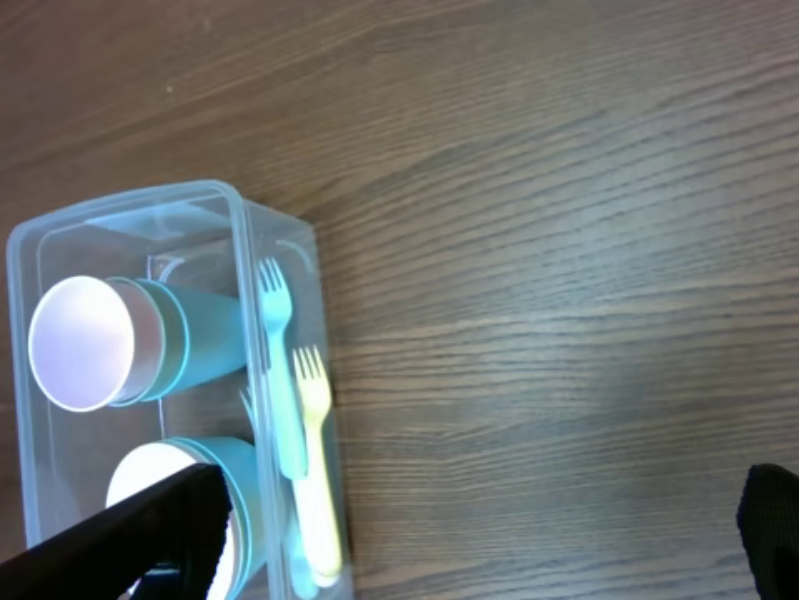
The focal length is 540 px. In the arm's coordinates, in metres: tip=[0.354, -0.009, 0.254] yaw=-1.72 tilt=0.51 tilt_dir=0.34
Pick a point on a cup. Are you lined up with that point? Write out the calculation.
Cup: at (94, 344)
Where the gripper would land: (582, 359)
Gap right in the image ≈ -0.257 m
Gap up in the image ≈ 0.012 m
Image right, in the arm's axes = (cos(yaw), sin(yaw)) = (cos(-1.72), sin(-1.72)) = (-0.149, -0.989)
Image up, in the arm's axes = (-sin(yaw), cos(yaw)) = (0.989, -0.149)
Move = gap right · image right + gap up · image up = -0.257 · (-0.149, -0.989) + 0.012 · (0.989, -0.149) = (0.050, 0.252) m
New position = tip + move = (0.354, -0.009) + (0.050, 0.252) = (0.404, 0.243) m
Length of the move = √(0.050² + 0.252²) = 0.257 m
Lined up (within 0.02 m)? 0.257 ≥ 0.02, so no
